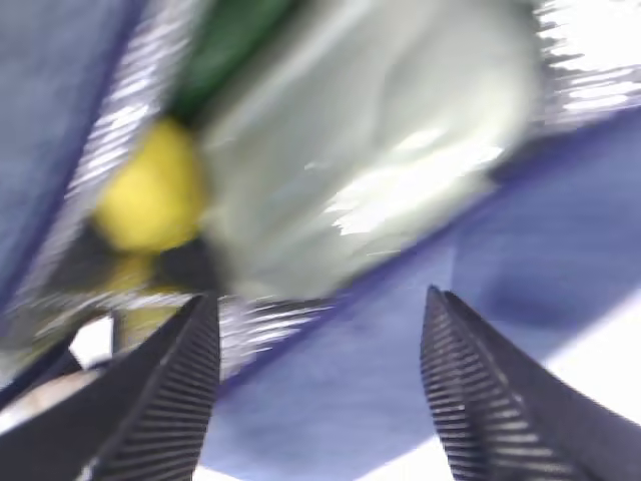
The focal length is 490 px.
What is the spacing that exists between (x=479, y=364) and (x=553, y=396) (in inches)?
0.52

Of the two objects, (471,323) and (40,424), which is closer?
(40,424)

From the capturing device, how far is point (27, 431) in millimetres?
66

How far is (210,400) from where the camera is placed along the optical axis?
113 mm

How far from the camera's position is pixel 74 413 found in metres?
0.07

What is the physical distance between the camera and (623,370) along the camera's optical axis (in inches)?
7.12

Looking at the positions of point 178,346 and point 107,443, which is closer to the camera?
point 107,443

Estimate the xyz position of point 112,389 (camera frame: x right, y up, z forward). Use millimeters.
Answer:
(-33, -26, 78)

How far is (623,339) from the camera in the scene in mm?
181

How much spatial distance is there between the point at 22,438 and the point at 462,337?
7.2 cm

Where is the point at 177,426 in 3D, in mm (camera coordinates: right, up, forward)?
(-26, -37, 90)

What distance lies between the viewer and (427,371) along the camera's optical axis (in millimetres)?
114

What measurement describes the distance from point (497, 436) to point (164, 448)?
0.05 meters

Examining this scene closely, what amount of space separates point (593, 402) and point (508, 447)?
0.01 metres

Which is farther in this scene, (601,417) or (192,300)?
(192,300)

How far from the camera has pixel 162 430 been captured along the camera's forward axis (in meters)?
0.08

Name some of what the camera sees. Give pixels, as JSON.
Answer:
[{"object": "lunch bag", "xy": [400, 402]}]

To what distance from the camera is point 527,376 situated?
0.08 metres
